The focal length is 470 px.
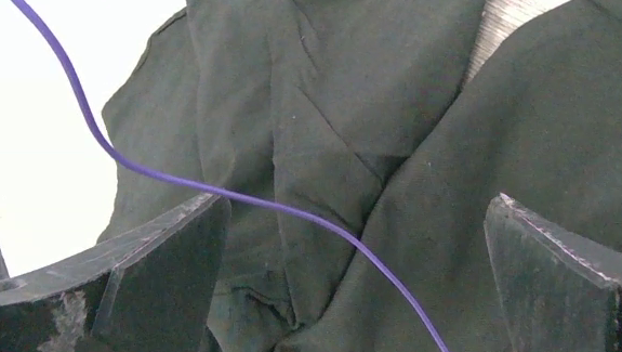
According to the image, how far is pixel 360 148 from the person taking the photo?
20.3 centimetres

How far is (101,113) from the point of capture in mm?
396

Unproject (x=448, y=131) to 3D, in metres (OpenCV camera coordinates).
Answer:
(0.061, -0.020, 0.203)

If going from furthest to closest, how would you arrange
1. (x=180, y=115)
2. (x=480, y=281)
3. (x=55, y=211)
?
(x=55, y=211)
(x=180, y=115)
(x=480, y=281)

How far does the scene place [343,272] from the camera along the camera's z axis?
0.200m

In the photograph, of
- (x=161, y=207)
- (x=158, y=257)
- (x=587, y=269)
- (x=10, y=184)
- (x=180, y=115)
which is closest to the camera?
(x=587, y=269)

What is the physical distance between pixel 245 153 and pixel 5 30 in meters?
0.458

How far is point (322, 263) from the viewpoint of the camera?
197 mm

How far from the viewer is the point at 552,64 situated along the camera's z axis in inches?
7.81

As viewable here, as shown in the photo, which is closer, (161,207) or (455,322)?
(455,322)

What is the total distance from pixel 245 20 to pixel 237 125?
8.2cm

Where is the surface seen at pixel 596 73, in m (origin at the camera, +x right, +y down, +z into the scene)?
(0.123, -0.044, 0.186)

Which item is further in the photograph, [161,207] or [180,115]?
[180,115]

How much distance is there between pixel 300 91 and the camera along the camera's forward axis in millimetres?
236

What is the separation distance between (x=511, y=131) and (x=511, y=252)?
98mm

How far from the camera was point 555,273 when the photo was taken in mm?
92

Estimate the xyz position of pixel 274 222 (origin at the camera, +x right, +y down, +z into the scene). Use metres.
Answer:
(-0.015, 0.020, 0.210)

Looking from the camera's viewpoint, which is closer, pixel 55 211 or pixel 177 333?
pixel 177 333

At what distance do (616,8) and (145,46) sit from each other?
0.337 meters

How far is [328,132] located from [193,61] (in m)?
0.170

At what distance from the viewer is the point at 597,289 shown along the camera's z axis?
0.075 meters

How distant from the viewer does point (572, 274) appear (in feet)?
0.276

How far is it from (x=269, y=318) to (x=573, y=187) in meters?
0.134
